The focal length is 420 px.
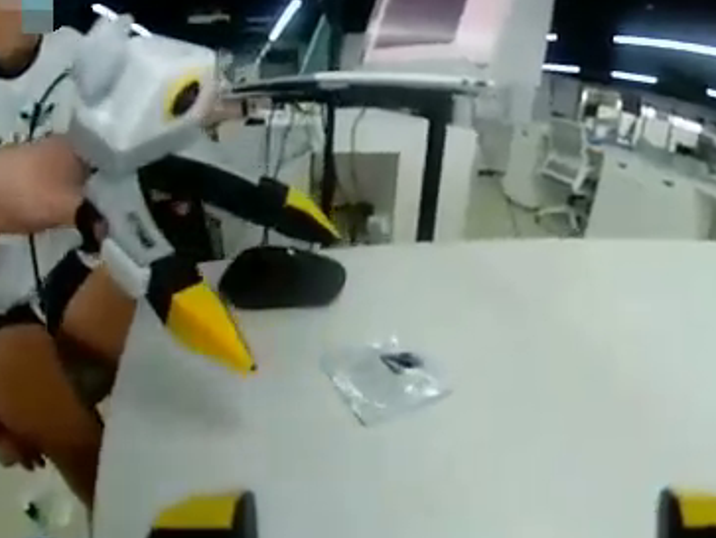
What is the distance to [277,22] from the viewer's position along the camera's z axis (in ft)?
14.309

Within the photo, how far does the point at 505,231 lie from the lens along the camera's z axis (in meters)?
2.738

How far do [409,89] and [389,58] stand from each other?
9.41 inches

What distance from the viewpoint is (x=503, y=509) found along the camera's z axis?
0.149m

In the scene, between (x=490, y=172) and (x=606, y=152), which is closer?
(x=606, y=152)

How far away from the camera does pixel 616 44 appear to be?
383.6cm

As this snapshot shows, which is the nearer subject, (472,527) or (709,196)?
(472,527)

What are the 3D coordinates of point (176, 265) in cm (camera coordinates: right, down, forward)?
(-8.9, -0.4, 19.0)

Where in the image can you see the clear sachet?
[385, 375]

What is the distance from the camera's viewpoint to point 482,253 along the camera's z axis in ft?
1.386

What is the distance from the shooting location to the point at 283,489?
16.2 centimetres

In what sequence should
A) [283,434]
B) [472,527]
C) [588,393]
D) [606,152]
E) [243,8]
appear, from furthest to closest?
[243,8] → [606,152] → [588,393] → [283,434] → [472,527]

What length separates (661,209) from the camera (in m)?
2.049

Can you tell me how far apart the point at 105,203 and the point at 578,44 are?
5456 millimetres

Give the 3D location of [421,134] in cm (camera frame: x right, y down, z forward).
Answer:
(26.9, -62.8, 184.9)

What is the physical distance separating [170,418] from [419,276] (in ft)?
0.778

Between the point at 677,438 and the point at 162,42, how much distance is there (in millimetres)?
373

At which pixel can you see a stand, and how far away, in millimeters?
(286, 278), 308 millimeters

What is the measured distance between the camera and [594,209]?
8.393ft
